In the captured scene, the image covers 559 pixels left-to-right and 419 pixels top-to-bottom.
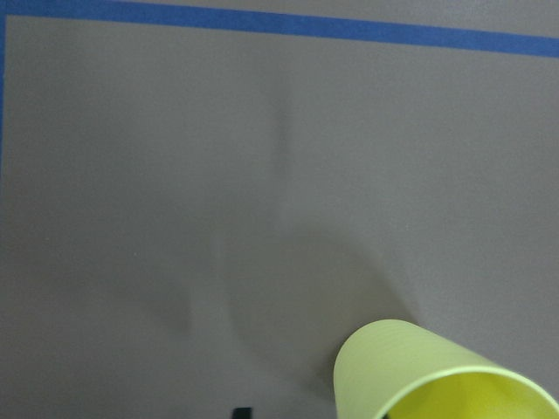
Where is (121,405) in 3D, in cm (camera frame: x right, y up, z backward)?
(-7.7, -9.5, -19.8)

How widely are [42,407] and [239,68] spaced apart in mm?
189

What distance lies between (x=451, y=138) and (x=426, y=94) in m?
0.025

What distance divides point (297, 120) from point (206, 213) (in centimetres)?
6.3

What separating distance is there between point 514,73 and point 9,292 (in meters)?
0.268

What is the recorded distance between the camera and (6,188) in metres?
0.190

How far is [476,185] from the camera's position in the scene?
0.203 metres

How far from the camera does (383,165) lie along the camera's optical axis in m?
0.200

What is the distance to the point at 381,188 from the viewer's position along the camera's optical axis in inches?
7.89

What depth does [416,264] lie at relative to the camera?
0.667ft

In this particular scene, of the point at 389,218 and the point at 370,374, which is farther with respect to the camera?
the point at 389,218

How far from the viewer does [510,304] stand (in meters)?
0.207

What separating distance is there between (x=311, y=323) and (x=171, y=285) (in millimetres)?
71

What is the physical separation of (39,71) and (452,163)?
202mm

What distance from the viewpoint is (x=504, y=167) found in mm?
203

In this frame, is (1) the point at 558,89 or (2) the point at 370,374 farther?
(1) the point at 558,89

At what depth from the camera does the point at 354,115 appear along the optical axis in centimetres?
19.8

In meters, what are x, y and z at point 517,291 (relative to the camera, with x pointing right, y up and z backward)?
(0.121, -0.041, -0.207)

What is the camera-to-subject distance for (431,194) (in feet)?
0.662

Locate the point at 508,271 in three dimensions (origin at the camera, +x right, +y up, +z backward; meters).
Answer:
(0.116, -0.031, -0.206)

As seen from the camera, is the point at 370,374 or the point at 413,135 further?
the point at 413,135
